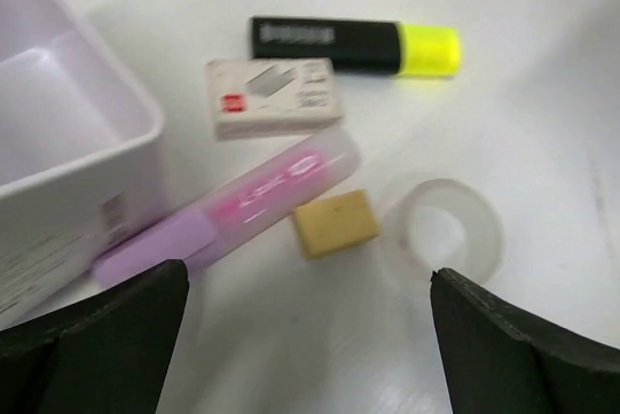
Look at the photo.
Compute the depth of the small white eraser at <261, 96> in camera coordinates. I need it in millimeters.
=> I'd estimate 192 millimeters.
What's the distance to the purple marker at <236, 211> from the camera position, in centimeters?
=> Somewhere near 18.1 centimeters.
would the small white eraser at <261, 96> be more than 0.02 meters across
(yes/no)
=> yes
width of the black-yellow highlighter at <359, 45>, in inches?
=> I'd say 0.9 inches.
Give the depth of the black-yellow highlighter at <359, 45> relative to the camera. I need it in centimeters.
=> I'd estimate 21.4 centimeters.
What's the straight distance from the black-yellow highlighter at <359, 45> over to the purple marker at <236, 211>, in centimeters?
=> Roughly 10.1 centimeters in a straight line.
